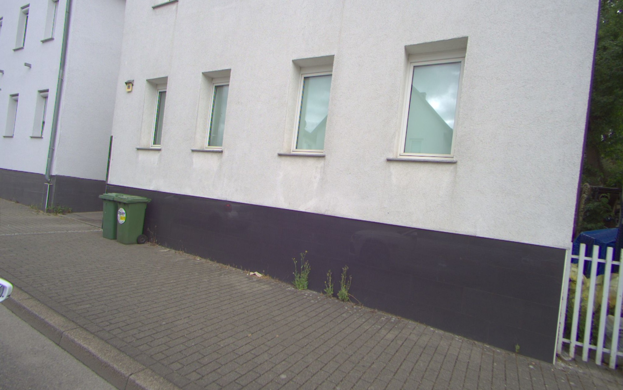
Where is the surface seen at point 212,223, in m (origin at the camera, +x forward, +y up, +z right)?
(5.88, -0.34, -1.85)

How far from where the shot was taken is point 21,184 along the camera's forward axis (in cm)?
1038

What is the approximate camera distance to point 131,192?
23.6 ft

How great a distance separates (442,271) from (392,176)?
1312 millimetres

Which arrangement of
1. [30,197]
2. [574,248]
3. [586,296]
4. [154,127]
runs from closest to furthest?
[574,248] < [586,296] < [154,127] < [30,197]

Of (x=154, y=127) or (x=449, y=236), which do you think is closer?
(x=449, y=236)

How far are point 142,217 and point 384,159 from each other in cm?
504

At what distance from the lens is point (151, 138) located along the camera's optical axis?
24.1ft

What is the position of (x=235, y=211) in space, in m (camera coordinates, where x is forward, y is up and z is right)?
(5.58, -0.13, -1.35)

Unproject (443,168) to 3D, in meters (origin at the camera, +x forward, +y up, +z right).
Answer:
(3.98, 0.42, 1.63)

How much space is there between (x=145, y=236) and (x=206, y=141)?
2333mm

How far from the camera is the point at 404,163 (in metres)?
4.22

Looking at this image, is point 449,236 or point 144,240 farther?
point 144,240

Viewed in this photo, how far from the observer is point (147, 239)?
6.72 metres

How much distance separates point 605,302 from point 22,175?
47.0 feet

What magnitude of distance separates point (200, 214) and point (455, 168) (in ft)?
14.6

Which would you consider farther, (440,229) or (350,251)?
(350,251)

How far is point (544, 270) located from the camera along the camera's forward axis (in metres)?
3.43

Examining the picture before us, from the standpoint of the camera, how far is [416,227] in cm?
408

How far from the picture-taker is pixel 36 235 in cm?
633

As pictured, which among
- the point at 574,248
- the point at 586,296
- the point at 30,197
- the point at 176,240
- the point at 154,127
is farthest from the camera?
the point at 30,197

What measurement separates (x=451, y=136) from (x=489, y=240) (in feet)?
4.54

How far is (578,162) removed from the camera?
3.34 metres
